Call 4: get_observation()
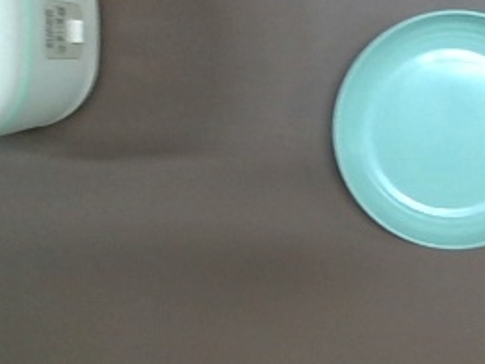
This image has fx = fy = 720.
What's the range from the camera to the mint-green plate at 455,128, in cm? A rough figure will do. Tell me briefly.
About 58 cm from the camera.
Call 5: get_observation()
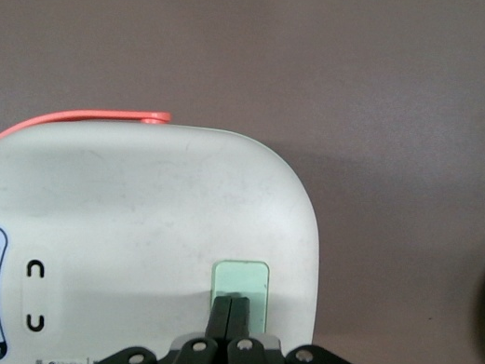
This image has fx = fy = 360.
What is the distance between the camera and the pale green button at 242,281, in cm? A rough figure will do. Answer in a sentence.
That's 16 cm.
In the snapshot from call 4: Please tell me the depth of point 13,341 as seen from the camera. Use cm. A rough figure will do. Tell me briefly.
71 cm.
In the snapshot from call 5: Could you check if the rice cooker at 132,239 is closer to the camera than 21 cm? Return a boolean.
True
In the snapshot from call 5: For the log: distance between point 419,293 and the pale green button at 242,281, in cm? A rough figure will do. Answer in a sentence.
I get 26 cm.
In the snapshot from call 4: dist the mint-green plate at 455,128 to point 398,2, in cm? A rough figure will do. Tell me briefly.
approx 12 cm
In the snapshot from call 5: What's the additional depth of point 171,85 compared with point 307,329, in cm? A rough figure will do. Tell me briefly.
17 cm more distance.
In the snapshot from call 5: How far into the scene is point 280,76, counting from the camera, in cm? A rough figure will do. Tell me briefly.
Estimated at 33 cm.
